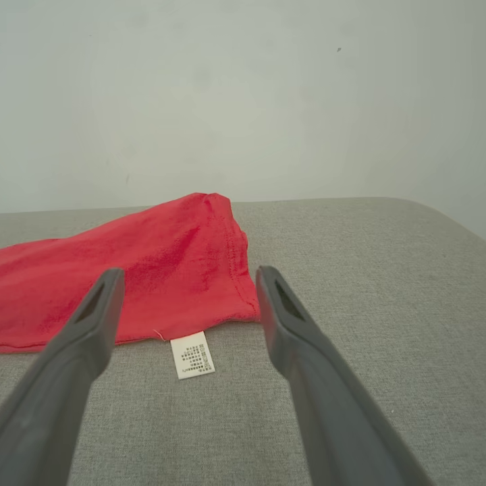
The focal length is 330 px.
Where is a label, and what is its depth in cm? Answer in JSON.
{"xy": [192, 354], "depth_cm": 24.0}
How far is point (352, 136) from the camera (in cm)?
60.4
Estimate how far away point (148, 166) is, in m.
0.643
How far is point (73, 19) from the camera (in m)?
0.527
